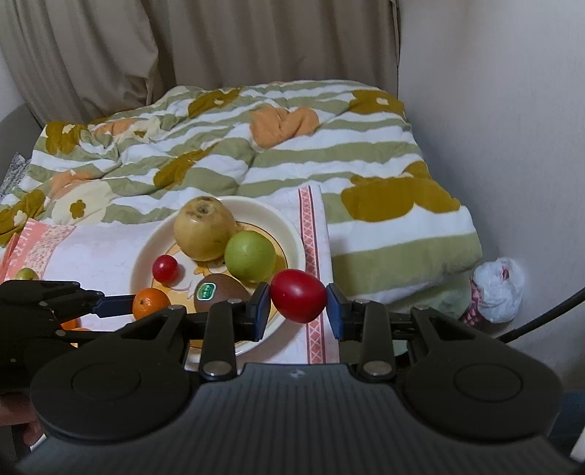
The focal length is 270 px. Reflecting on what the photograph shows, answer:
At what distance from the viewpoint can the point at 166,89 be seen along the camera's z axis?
1.186 metres

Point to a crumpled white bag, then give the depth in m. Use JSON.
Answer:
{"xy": [497, 289], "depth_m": 0.496}

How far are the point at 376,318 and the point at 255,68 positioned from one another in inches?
54.31

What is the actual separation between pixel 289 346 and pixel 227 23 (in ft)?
4.326

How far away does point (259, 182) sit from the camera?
692 mm

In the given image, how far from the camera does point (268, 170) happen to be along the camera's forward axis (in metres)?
0.725

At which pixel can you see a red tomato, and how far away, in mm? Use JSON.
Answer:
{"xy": [298, 295], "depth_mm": 129}

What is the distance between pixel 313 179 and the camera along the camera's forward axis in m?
0.642

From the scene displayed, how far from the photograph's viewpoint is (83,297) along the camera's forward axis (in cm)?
16.5

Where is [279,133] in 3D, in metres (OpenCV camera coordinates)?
(-0.050, -0.272, 0.790)

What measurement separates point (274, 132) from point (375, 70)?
78.7 centimetres

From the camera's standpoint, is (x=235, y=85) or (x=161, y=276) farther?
(x=235, y=85)

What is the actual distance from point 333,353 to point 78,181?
1.030m

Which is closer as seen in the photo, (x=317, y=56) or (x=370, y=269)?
(x=370, y=269)

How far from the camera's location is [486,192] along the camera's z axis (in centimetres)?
60.6

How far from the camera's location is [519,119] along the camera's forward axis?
419 millimetres

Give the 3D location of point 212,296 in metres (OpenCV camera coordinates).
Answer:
(-0.073, 0.063, 0.227)

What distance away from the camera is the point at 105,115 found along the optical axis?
1137 millimetres

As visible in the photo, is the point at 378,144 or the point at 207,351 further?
the point at 378,144
